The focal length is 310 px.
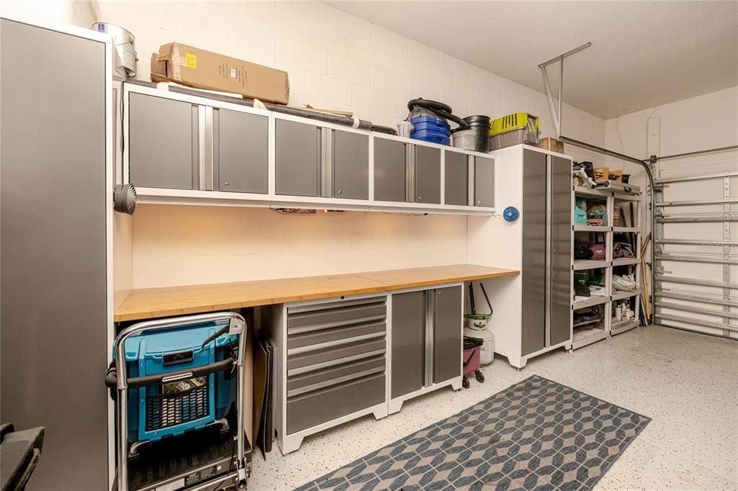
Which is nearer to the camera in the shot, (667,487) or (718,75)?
(667,487)

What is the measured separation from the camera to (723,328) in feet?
13.5

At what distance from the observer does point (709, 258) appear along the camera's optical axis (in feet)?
14.0

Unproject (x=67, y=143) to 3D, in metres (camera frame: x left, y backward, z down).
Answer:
(1.31, -1.36, -0.44)

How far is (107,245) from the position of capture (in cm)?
144

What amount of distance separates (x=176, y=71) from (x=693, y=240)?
21.0 ft

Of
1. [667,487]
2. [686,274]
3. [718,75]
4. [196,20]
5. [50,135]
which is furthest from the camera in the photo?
[686,274]

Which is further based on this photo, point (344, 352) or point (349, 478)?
point (344, 352)

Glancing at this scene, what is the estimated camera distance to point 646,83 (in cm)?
411

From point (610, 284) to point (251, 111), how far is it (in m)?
4.59

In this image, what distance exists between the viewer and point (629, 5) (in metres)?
2.69

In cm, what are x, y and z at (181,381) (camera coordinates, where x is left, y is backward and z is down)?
(84, -140, 61)

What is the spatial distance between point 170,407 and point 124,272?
0.82m

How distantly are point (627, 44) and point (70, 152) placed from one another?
4708 millimetres

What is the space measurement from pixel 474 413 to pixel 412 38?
11.5 feet

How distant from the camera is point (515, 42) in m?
3.23

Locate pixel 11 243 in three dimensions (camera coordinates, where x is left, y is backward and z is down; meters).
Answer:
(1.46, -1.28, -0.01)

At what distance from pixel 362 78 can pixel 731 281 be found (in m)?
5.40

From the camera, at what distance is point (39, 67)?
4.28 ft

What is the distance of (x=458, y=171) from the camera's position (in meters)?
2.93

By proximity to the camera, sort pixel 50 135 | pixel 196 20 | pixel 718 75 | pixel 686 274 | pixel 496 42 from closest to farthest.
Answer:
pixel 50 135 → pixel 196 20 → pixel 496 42 → pixel 718 75 → pixel 686 274

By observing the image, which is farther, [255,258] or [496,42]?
[496,42]

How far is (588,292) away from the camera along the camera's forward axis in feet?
12.9
